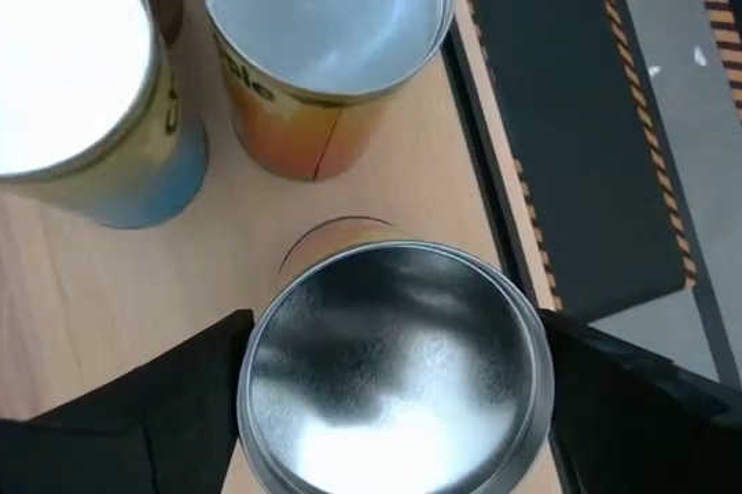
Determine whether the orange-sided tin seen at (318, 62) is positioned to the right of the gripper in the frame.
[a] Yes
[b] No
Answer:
b
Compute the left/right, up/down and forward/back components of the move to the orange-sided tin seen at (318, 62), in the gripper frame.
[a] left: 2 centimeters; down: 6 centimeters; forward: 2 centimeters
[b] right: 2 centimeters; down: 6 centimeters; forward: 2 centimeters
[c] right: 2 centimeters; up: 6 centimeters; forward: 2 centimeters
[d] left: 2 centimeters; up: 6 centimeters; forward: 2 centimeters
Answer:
d
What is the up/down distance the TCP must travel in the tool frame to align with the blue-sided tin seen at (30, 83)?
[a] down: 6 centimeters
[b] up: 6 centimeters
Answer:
b
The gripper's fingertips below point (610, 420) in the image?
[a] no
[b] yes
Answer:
a
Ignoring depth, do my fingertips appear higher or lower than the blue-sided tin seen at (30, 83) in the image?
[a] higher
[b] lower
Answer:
b
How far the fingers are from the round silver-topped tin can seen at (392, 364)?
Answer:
2 centimeters
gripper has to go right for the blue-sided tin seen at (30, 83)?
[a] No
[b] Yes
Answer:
a
